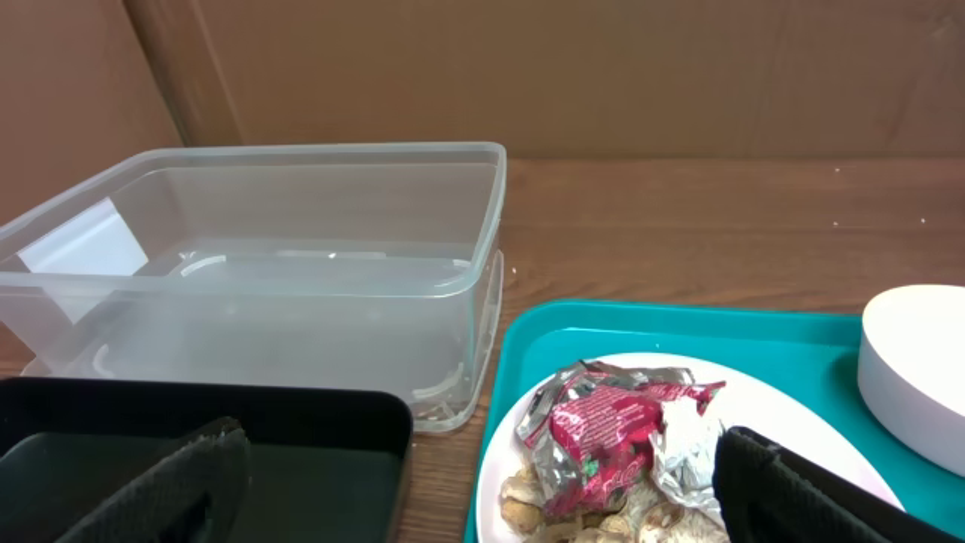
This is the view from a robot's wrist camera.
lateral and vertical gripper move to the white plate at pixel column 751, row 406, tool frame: Right 149 mm and down 113 mm.
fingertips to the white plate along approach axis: 139 mm.
